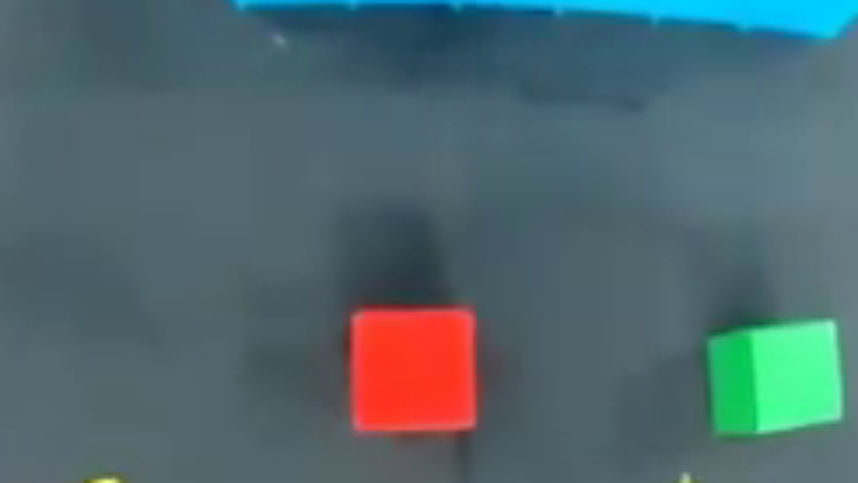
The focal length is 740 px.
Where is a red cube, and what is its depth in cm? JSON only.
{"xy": [407, 362], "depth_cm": 18.2}
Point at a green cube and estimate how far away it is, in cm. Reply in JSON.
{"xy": [772, 379], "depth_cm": 18.3}
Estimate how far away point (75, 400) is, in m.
0.20
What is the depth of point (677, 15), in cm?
23.4
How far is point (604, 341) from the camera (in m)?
0.21
